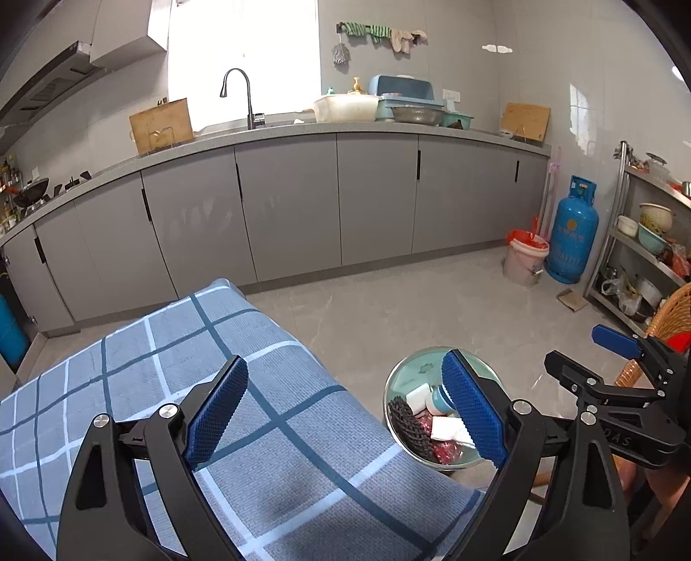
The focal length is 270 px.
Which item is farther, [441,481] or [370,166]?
[370,166]

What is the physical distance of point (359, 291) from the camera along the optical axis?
1.323 metres

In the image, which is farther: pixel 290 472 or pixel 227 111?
pixel 227 111

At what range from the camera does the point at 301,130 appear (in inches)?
37.41

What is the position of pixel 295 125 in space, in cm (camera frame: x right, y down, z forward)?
(-19.0, -63.9, 93.4)

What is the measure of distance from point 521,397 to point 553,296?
2.687 ft

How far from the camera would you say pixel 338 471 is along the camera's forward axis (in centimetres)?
20.9

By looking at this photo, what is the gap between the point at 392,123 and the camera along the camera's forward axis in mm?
1034

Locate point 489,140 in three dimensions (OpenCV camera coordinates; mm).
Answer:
(844, -820, 1202)

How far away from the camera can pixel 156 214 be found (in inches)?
36.67

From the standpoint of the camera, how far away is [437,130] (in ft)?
3.625

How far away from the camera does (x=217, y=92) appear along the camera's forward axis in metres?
1.164

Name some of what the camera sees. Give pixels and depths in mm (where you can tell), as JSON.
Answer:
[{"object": "metal shelf", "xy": [635, 247]}, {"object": "blue checked tablecloth", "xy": [173, 367], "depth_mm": 316}]

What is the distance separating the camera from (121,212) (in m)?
0.854

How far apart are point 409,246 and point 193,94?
5.252 ft

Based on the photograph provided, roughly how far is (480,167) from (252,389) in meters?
1.569

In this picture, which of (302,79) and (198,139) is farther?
(302,79)

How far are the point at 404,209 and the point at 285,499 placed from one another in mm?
1318
